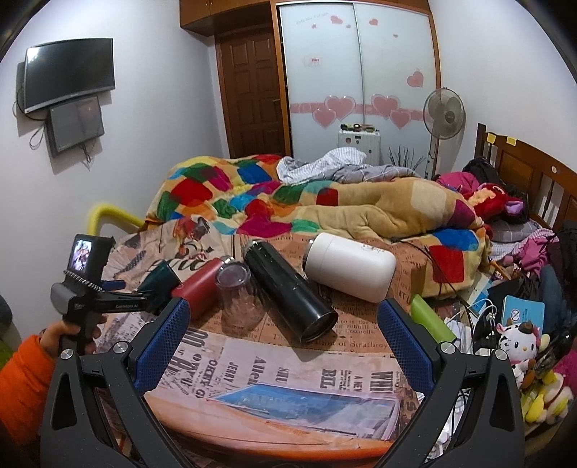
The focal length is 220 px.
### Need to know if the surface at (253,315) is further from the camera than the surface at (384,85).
No.

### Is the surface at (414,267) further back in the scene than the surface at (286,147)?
No.

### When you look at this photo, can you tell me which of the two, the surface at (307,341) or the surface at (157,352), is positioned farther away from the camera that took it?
The surface at (307,341).

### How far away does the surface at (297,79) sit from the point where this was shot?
Approximately 1700 mm.

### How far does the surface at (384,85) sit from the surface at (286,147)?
Approximately 1168 mm.

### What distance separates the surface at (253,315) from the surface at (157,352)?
Approximately 260 mm.

